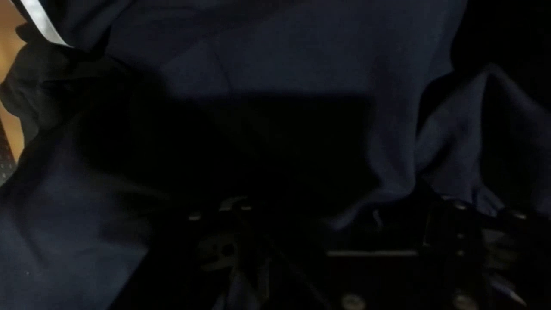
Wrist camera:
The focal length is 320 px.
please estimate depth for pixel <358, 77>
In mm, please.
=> 138
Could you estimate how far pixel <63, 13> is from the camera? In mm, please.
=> 217
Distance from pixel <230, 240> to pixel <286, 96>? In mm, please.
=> 68
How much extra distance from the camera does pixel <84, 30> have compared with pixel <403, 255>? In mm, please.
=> 133
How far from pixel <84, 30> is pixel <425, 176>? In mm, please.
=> 247
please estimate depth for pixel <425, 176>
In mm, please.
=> 154
